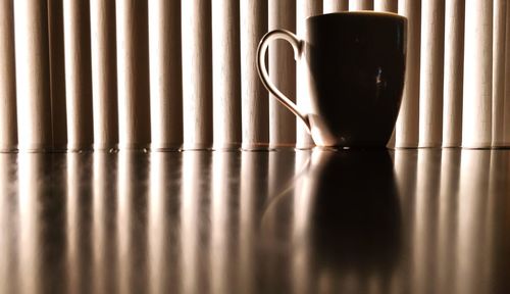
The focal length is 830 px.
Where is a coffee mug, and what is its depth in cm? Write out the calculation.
Position in the image: (347, 76)
Edges: (342, 12), (352, 147)
Size in pixels = √((352 − 342)² + (147 − 12)²) = 135 px
True size ≈ 11.0 cm
Depth = focal length × true size ÷ size in pixels = 830 × 11.0 ÷ 135 = 67.6 cm
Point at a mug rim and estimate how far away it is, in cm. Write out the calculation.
Position in the image: (361, 14)
Edges: (306, 17), (406, 17)
Size in pixels = 406 − 306 = 100 px
True size ≈ 8.2 cm
Depth = focal length × true size ÷ size in pixels = 830 × 8.2 ÷ 100 = 68.1 cm
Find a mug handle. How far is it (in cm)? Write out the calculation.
Position in the image: (266, 76)
Edges: (271, 31), (308, 132)
Size in pixels = √((308 − 271)² + (132 − 31)²) = 108 px
True size ≈ 9.4 cm
Depth = focal length × true size ÷ size in pixels = 830 × 9.4 ÷ 108 = 72.2 cm
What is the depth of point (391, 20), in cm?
68.6
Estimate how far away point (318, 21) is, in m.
0.691
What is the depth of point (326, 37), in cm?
68.6
